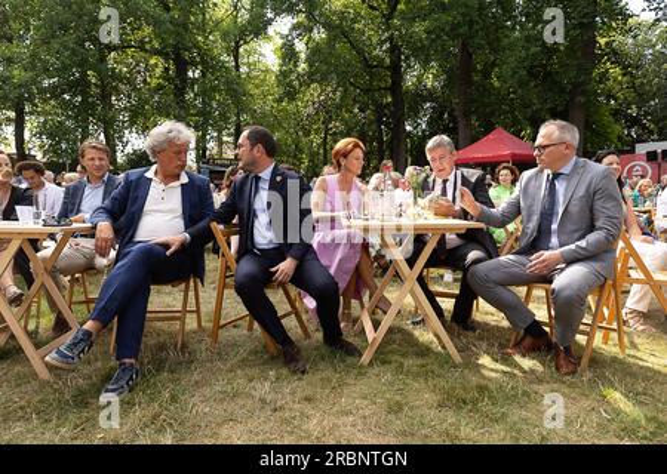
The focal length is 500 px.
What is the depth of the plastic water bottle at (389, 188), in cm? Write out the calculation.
Edge pixels: (389, 164), (389, 219)
Actual size ~ 36.4 cm
Apparent size = 219 - 164 = 55 px
Distance = focal length * actual size / apparent size = 500 * 36.4 / 55 = 330.9 cm
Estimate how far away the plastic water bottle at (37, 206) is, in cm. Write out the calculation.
Edge pixels: (38, 192), (37, 225)
Actual size ~ 20.4 cm
Apparent size = sqrt((38 - 37)**2 + (225 - 192)**2) = 33 px
Distance = focal length * actual size / apparent size = 500 * 20.4 / 33 = 309.1 cm
